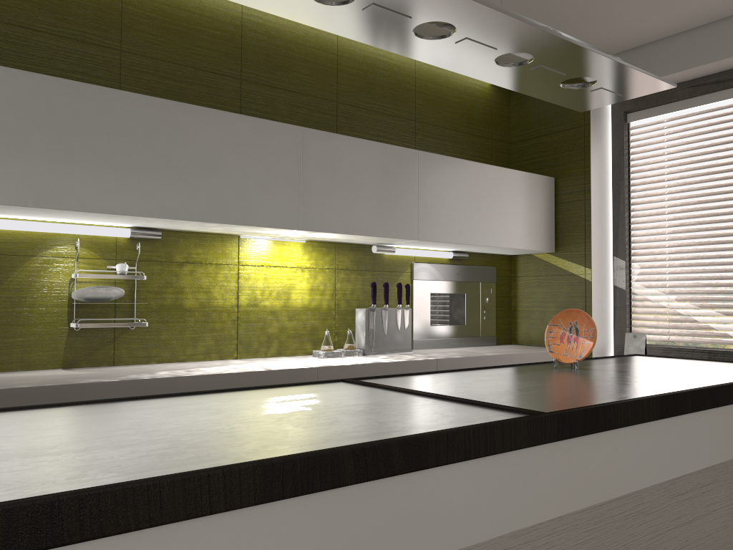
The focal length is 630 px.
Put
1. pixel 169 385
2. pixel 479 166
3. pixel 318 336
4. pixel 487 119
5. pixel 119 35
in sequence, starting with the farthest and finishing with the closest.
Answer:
pixel 487 119, pixel 479 166, pixel 318 336, pixel 119 35, pixel 169 385

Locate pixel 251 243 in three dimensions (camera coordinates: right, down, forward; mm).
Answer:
(-514, -142, 2837)

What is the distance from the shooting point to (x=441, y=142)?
3581 mm

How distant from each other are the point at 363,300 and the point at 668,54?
1958 mm

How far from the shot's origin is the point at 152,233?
2530 millimetres

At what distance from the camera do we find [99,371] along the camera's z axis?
7.50 ft

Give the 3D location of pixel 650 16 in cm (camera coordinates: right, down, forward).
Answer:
(131, -119, 293)

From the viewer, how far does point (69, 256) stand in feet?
7.79

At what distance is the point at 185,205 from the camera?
231 cm

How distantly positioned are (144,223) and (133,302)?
1.12 feet

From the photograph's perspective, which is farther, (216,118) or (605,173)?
(605,173)

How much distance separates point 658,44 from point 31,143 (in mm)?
2907

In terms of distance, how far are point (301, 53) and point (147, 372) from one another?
5.48ft

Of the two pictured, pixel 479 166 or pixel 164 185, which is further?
pixel 479 166

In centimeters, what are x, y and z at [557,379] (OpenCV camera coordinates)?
(53, 29, 175)

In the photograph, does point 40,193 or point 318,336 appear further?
point 318,336

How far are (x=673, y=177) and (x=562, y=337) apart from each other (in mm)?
1736

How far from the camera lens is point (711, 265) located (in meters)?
3.15

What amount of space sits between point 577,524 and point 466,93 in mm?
2725

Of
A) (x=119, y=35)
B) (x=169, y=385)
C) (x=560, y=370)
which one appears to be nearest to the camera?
(x=560, y=370)

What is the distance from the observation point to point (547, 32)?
1.52 meters

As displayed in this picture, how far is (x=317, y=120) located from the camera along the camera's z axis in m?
3.07

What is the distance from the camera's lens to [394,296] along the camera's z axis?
3335 mm
